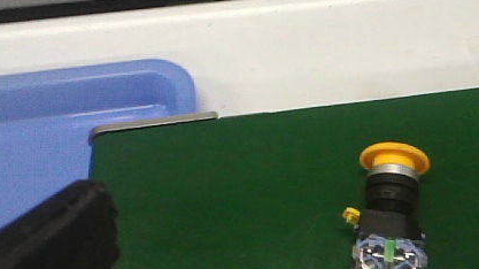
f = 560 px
fingertips to the shallow blue plastic tray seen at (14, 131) along approach axis:
29.0 centimetres
the shallow blue plastic tray left or right of hand:
Left
